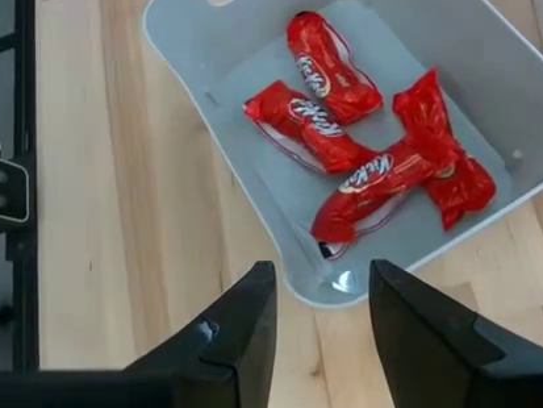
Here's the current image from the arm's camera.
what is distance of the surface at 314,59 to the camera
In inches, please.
10.3 in
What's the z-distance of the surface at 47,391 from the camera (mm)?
35 mm
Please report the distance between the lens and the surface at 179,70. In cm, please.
24.5 cm
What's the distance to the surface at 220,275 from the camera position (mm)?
267 mm
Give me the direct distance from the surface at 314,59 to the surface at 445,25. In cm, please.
7.8 cm
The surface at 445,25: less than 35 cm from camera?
yes
